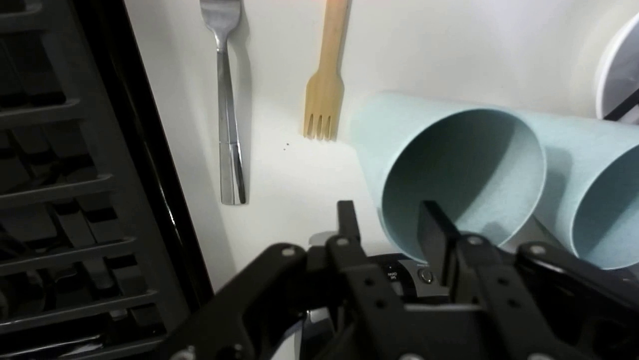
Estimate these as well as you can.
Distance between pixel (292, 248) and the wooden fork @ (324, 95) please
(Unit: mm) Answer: about 185 mm
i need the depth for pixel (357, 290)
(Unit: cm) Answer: about 9 cm
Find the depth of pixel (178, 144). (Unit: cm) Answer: about 28 cm
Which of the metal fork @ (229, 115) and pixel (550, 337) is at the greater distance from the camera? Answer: the metal fork @ (229, 115)
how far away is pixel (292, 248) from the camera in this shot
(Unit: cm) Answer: about 12 cm
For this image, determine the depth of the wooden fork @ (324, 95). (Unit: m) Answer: about 0.28 m
